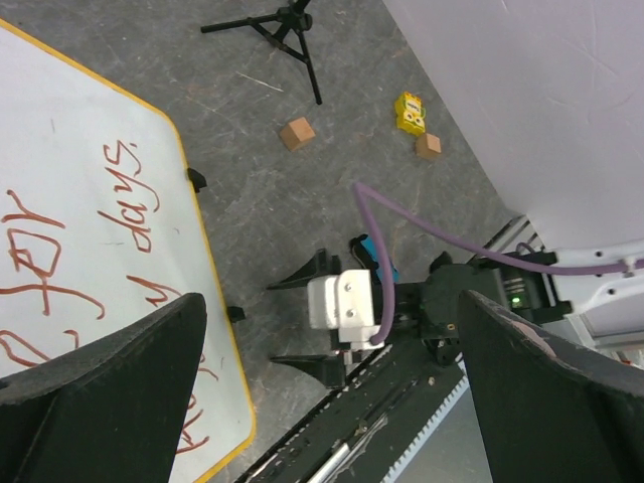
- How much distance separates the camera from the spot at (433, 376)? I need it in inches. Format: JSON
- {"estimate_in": 23.5}
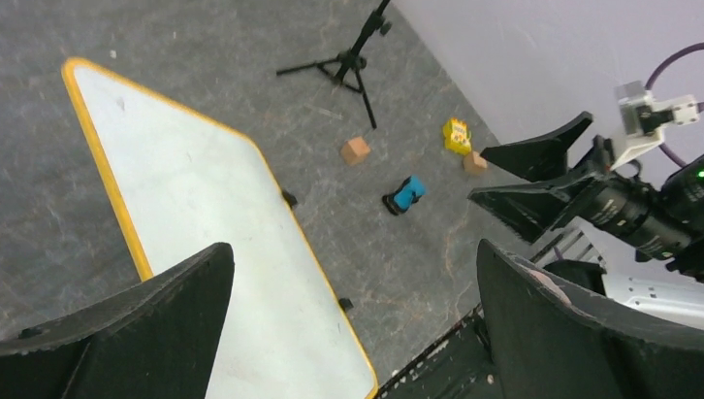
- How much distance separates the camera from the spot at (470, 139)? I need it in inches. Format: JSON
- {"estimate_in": 33.2}
